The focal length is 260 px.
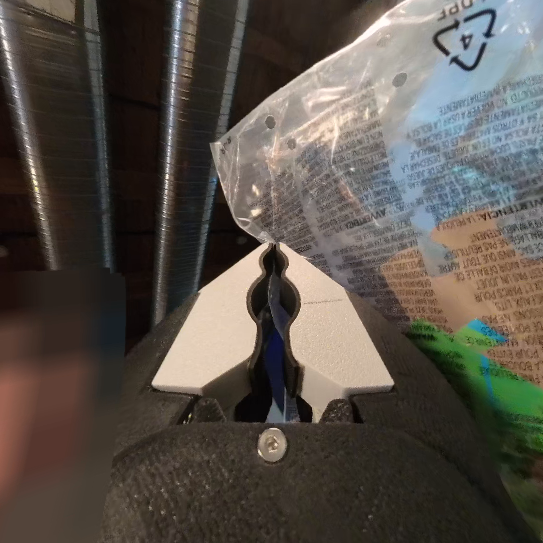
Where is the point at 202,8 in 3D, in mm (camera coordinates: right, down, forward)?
(-356, -1376, 1328)

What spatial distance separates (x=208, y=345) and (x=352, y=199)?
95mm

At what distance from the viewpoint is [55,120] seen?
4.669 ft

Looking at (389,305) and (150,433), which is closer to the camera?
(150,433)

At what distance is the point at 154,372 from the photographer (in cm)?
6.9

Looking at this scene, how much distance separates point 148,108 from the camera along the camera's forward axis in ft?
6.919

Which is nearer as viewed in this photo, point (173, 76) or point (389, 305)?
point (389, 305)

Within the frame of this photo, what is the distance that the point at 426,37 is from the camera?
94 millimetres

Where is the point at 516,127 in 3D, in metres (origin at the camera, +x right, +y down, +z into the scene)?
(0.083, -0.048, 0.084)

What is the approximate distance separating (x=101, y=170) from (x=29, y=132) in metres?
0.360

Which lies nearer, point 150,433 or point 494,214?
point 150,433

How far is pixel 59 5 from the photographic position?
117.1 centimetres

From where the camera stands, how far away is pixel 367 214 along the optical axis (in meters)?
0.122

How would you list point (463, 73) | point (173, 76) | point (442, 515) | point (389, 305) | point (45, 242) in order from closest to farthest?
point (442, 515)
point (463, 73)
point (389, 305)
point (173, 76)
point (45, 242)

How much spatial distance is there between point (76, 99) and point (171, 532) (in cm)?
197.8

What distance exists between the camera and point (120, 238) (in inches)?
104.42

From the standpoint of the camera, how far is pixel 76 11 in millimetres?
1205

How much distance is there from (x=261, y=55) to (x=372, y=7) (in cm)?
85.2

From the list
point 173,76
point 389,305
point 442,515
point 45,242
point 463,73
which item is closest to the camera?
point 442,515

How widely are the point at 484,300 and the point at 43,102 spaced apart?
2007 millimetres

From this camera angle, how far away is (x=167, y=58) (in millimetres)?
1464

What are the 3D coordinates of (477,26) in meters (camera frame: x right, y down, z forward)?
(0.070, -0.083, 0.085)

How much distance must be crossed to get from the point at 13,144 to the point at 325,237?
2.709m
